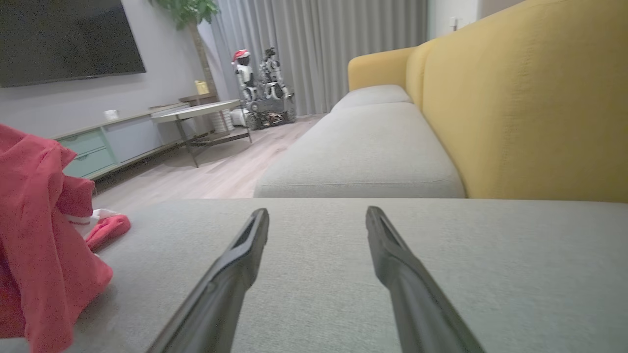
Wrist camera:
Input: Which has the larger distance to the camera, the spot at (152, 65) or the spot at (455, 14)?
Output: spot at (152, 65)
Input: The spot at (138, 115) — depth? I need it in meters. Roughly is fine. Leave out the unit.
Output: 2.2
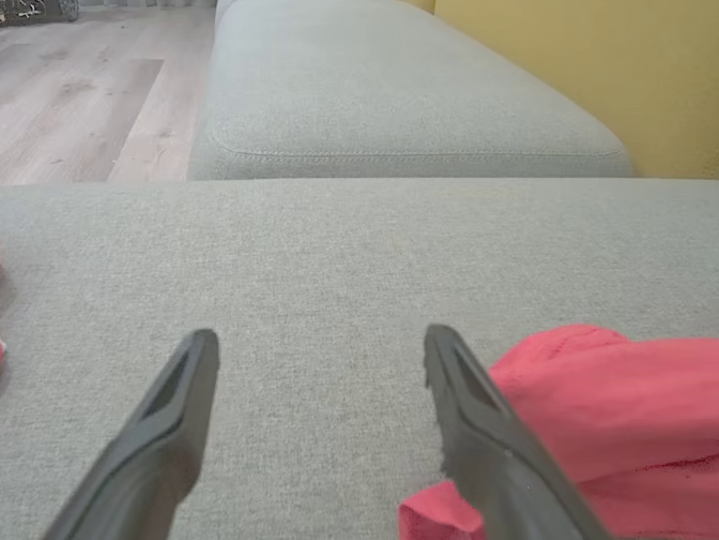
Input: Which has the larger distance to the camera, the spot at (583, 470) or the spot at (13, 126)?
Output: spot at (13, 126)
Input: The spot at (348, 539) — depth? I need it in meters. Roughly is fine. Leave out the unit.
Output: 0.2
